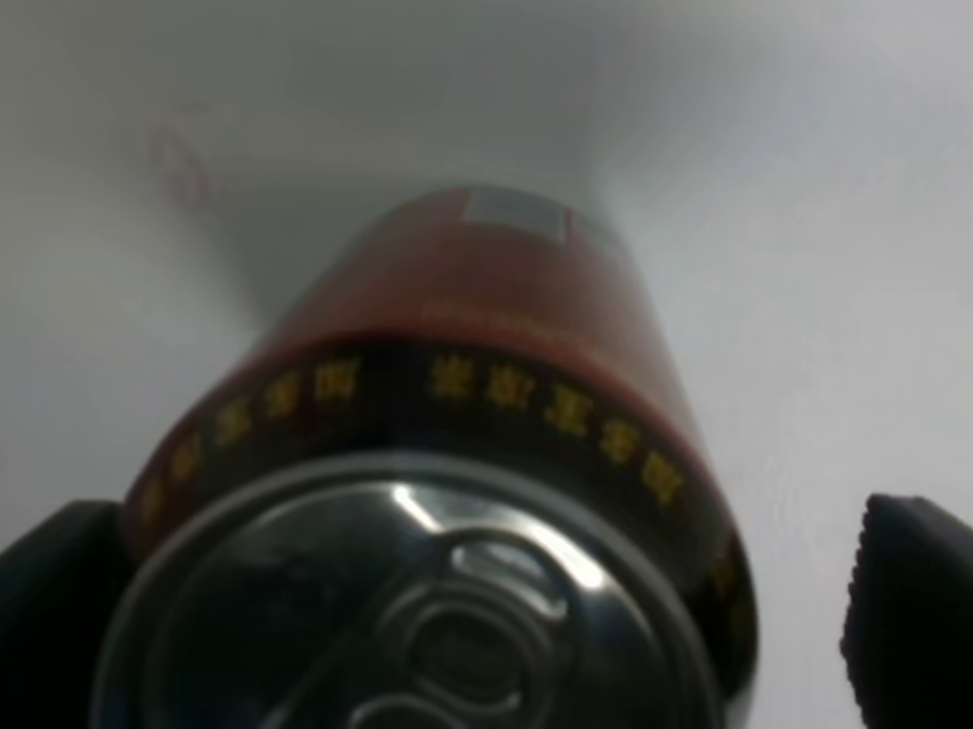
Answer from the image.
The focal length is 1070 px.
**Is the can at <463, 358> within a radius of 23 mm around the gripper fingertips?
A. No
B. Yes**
A. No

